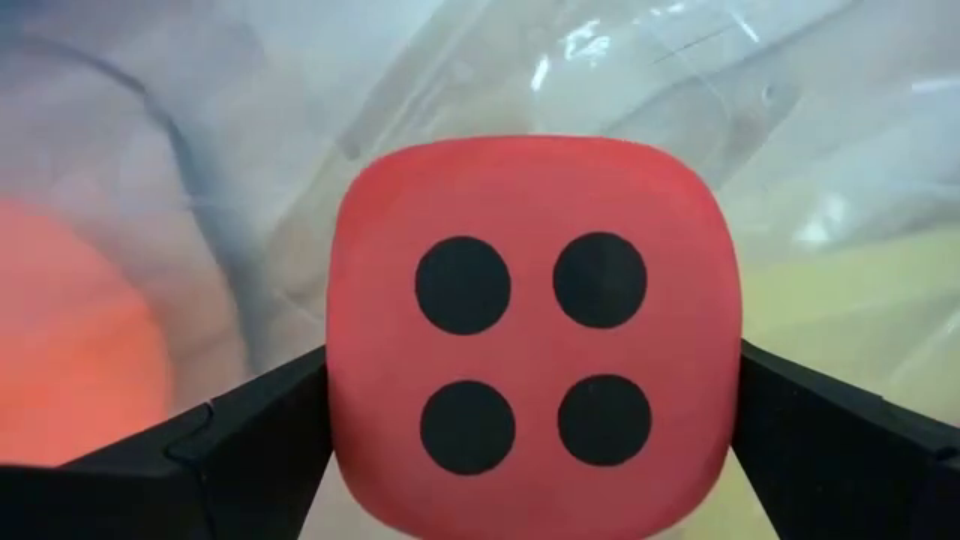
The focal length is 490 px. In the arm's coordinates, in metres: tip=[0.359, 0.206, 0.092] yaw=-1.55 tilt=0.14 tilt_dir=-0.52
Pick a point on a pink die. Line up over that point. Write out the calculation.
Pink die: at (534, 330)
Going straight down, the gripper lands at: (528, 359)
Offset right in the picture ~ -0.004 m
Offset up in the picture ~ 0.016 m
Picture right, in the arm's axes = (cos(yaw), sin(yaw)) = (cos(-1.55), sin(-1.55)) = (0.021, -1.000)
Picture up, in the arm's axes = (-sin(yaw), cos(yaw)) = (1.000, 0.021)
Move = offset right * picture right + offset up * picture up = -0.004 * (0.021, -1.000) + 0.016 * (1.000, 0.021) = (0.016, 0.004) m
Goal = tip + move = (0.359, 0.206) + (0.016, 0.004) = (0.375, 0.210) m
Distance to move = sqrt(0.016**2 + 0.004**2) = 0.016 m
Lined up to begin with (within 0.02 m)? 0.016 < 0.02, so yes
